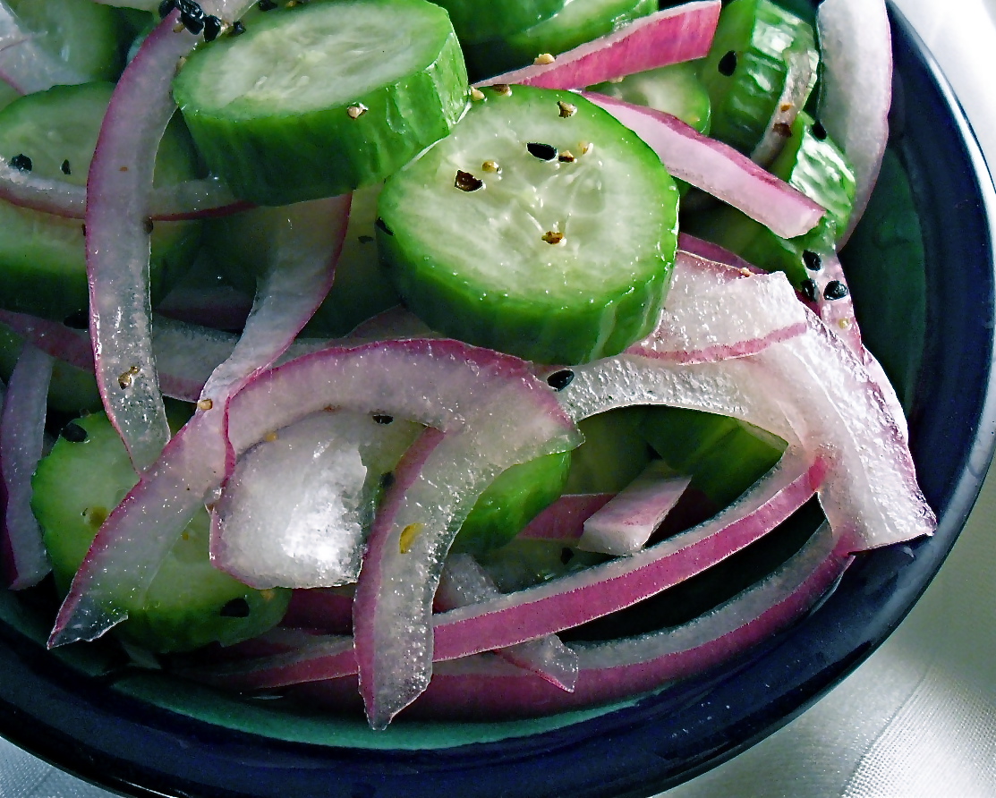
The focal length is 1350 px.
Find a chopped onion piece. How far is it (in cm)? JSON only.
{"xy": [717, 168], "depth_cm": 17.9}
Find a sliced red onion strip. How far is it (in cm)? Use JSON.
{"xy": [574, 590], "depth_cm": 16.8}
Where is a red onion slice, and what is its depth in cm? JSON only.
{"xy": [130, 242], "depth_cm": 16.3}
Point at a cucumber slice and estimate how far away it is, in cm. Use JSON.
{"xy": [533, 229], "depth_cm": 16.0}
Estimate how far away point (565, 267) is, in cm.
15.5
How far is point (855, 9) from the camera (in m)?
0.20
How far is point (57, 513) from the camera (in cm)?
16.5
